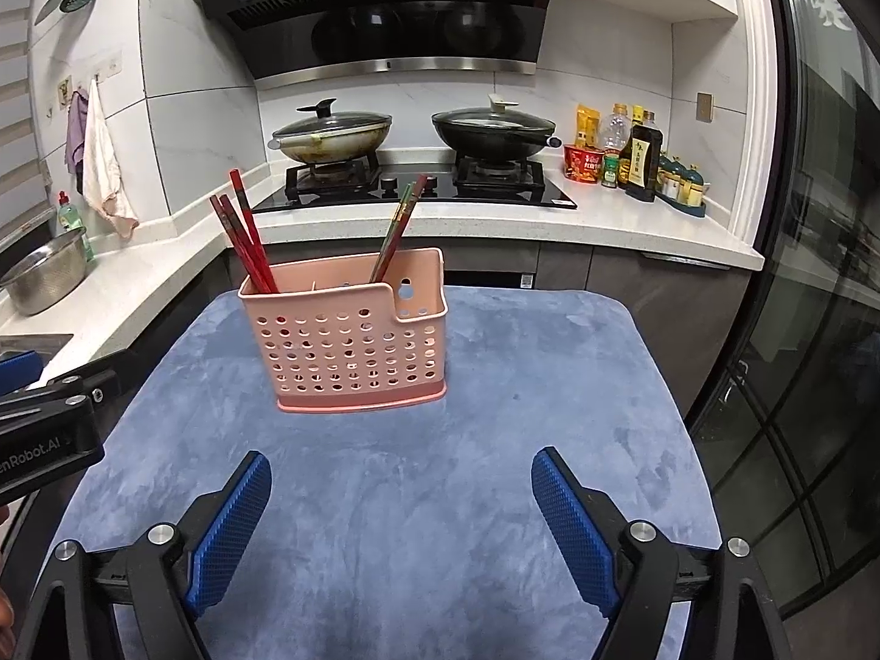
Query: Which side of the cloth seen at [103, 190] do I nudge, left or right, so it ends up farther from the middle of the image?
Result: Right
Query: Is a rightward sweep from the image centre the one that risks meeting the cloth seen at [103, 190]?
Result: No
